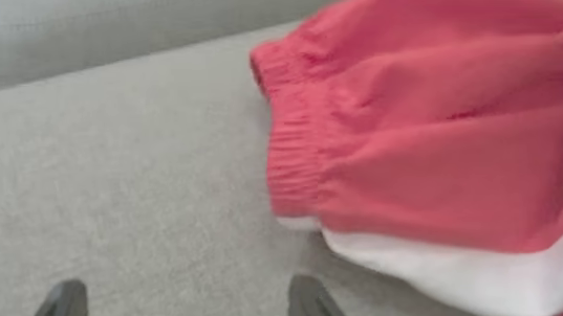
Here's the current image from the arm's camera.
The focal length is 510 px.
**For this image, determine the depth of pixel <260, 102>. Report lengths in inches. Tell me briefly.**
The depth of pixel <260, 102> is 10.5 inches.

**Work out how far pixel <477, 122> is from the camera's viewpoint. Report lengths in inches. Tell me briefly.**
The range from the camera to pixel <477, 122> is 6.3 inches.

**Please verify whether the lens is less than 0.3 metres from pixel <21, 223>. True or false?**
true

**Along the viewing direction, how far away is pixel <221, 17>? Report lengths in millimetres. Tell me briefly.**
Pixel <221, 17> lies at roughly 552 millimetres from the camera.

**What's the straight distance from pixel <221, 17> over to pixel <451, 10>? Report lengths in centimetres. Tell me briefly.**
The Euclidean distance from pixel <221, 17> to pixel <451, 10> measures 35.5 centimetres.

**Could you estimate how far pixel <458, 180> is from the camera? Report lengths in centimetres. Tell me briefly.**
The depth of pixel <458, 180> is 16.0 centimetres.

